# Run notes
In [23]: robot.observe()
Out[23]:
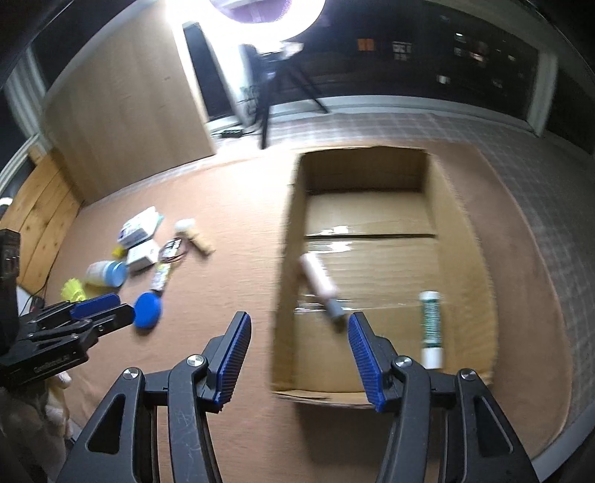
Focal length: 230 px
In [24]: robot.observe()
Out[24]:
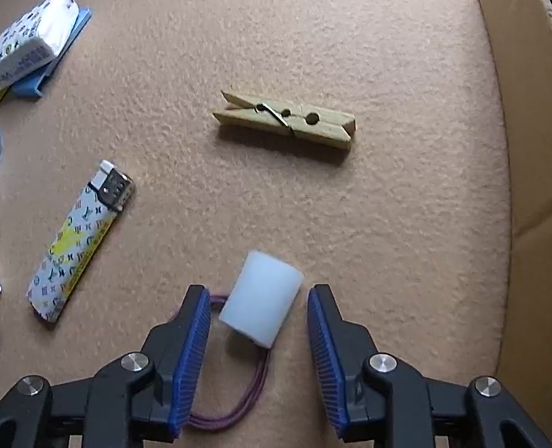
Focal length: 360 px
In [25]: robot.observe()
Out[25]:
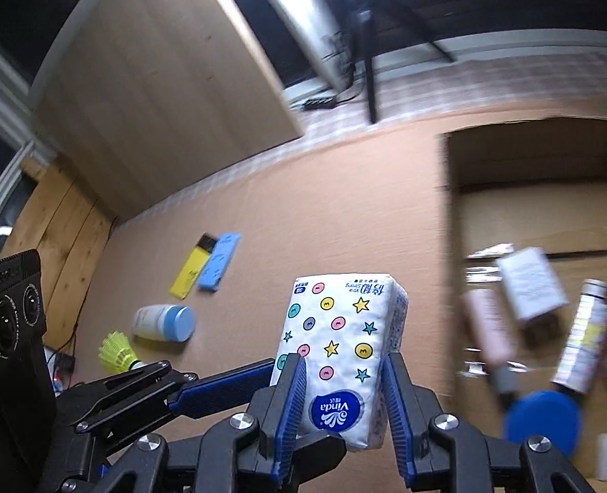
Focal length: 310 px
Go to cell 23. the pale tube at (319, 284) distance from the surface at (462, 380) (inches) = 6
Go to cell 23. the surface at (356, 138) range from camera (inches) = 15
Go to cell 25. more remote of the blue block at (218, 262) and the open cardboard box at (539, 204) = blue block
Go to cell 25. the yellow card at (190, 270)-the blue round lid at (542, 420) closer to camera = blue round lid
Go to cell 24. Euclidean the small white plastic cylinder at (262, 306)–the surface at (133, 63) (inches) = 6
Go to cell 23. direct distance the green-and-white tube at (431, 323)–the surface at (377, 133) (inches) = 14
